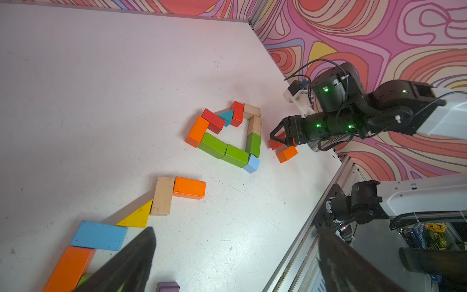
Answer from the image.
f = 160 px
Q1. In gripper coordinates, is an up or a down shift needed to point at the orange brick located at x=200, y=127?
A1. down

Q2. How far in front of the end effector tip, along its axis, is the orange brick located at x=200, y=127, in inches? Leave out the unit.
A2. 11.3

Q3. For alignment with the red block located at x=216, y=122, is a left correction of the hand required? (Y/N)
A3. Y

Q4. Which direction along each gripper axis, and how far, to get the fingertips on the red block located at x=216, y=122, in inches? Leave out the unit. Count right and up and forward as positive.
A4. (-1.7, -2.0, 12.5)

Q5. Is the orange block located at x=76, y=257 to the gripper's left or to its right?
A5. left

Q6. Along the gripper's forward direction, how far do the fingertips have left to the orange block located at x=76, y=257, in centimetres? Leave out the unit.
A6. 6.4

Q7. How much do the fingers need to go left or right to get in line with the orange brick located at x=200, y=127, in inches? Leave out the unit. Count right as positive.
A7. -3.1

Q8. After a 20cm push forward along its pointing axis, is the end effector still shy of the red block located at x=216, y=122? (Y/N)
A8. Y

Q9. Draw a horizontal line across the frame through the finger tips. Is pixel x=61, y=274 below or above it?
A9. below

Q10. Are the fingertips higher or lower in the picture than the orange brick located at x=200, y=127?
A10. lower

